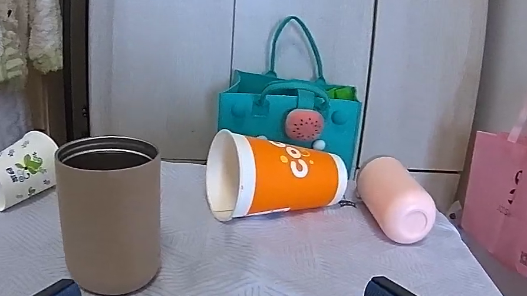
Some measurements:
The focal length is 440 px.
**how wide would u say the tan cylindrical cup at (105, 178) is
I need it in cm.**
around 6.9 cm

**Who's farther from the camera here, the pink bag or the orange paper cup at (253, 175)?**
the pink bag

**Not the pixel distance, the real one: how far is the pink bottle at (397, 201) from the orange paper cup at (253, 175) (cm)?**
around 14.0 cm

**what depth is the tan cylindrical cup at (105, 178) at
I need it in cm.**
around 26.7 cm

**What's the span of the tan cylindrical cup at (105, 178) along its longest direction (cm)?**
around 11.6 cm

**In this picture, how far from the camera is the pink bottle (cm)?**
around 39.2 cm

